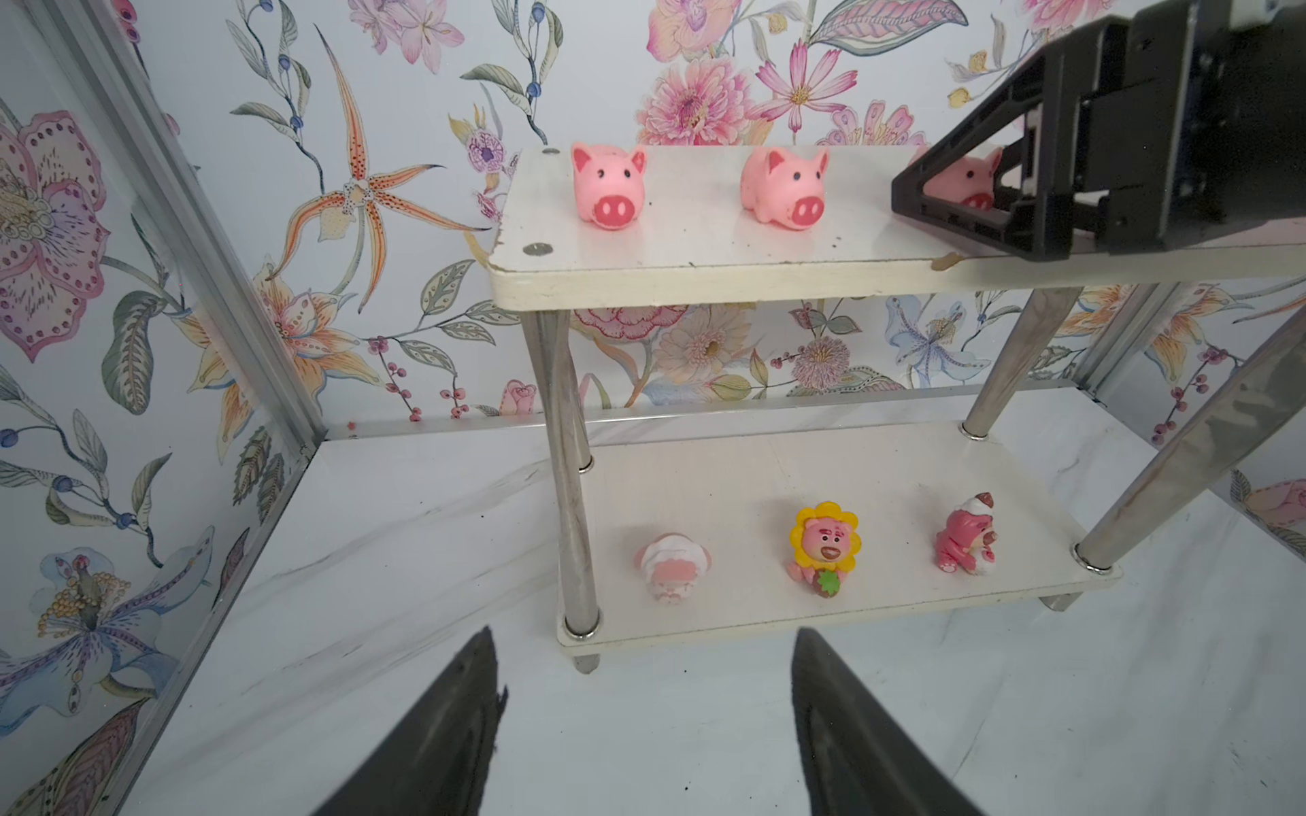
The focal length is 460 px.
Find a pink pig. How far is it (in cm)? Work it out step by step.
Location: (609, 174)
Edge pixels: (574, 185), (643, 189)
Span in pixels = √((643 − 574)² + (189 − 185)²) = 69 px
True span ≈ 2.9 cm
Depth = focal length × true span ÷ span in pixels = 460 × 2.9 ÷ 69 = 19.3 cm
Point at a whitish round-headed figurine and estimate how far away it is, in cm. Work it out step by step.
Location: (673, 562)
Edge pixels: (646, 582), (705, 549)
Span in pixels = √((705 − 646)² + (582 − 549)²) = 68 px
True span ≈ 5.0 cm
Depth = focal length × true span ÷ span in pixels = 460 × 5.0 ÷ 68 = 33.8 cm
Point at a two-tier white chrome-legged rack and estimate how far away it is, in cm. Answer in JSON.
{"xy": [723, 491], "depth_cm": 46.0}
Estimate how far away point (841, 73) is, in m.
0.47
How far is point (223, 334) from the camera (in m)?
0.50
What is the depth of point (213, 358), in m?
0.49
